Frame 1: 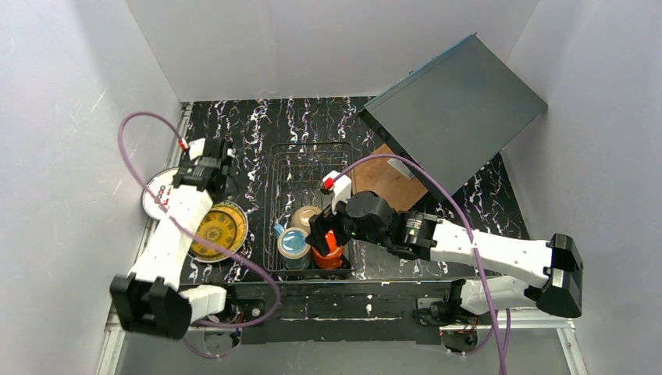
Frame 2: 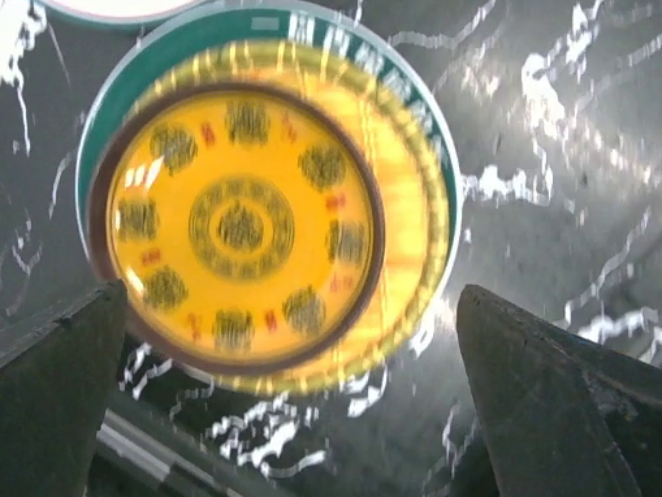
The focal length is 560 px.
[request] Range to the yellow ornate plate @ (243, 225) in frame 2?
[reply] Roughly 288 millimeters.
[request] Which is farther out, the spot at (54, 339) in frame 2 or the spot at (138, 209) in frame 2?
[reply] The spot at (138, 209) in frame 2.
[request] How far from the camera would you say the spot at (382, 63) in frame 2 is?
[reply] Roughly 259 millimeters.
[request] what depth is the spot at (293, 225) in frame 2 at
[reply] Roughly 286 millimeters.
